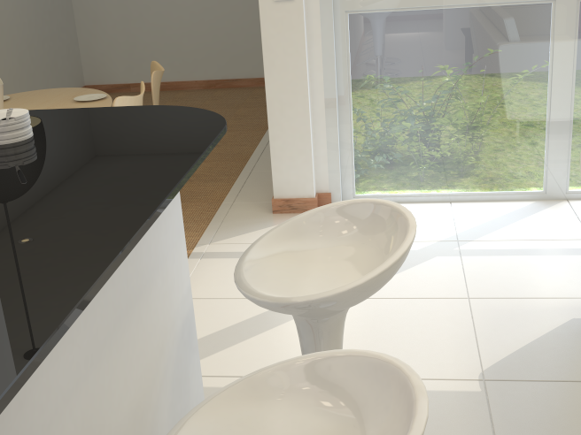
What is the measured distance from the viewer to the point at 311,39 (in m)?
4.60

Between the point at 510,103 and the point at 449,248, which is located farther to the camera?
the point at 510,103

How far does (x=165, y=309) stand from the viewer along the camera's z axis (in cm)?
182

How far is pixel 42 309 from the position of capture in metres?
1.07

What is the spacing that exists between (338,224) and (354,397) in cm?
79

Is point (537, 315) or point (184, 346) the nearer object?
point (184, 346)

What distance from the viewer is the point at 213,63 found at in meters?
8.89

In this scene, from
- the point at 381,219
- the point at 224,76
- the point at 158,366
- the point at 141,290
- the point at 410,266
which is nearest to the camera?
the point at 141,290

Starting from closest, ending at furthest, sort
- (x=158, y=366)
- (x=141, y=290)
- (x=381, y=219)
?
(x=141, y=290) → (x=158, y=366) → (x=381, y=219)

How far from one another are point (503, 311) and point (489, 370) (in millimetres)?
511

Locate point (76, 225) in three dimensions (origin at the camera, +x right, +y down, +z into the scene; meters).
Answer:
(-0.38, 0.01, 1.38)

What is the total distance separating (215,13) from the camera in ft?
28.5

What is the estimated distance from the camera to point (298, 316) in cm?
187

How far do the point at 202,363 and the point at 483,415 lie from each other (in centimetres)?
115

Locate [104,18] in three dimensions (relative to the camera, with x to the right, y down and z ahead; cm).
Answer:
(-212, -227, 887)

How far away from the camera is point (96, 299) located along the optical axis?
1.42m

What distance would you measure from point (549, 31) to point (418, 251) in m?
1.50

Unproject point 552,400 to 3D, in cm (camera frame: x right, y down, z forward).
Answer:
(95, 67, 286)

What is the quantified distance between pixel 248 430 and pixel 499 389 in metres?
1.86

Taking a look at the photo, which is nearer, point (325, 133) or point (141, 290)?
point (141, 290)

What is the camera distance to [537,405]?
9.30 feet

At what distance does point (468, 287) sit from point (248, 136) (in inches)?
136

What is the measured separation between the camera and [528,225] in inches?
175
